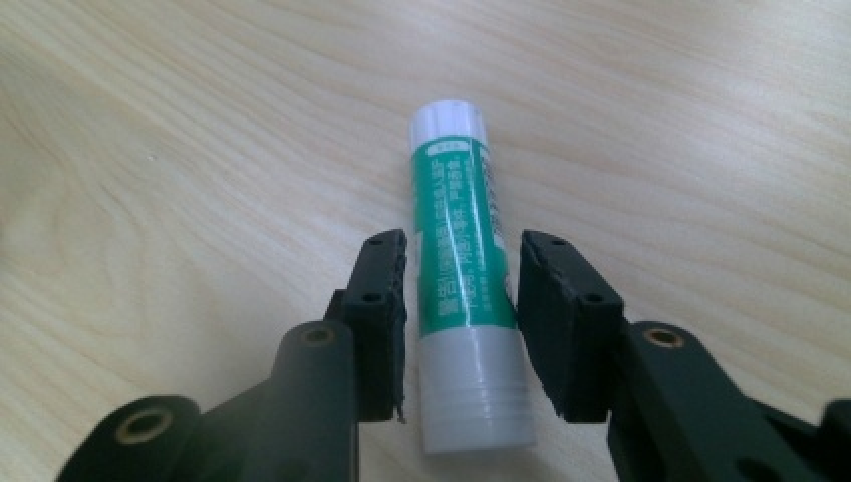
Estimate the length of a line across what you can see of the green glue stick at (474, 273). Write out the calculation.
Real span ≈ 1.9 cm
Edge pixels: (420, 278), (506, 271)
Apparent span = sqrt((506 - 420)^2 + (278 - 271)^2) = 86 px
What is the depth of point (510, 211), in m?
0.14
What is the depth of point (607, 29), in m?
0.18
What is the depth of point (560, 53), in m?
0.18
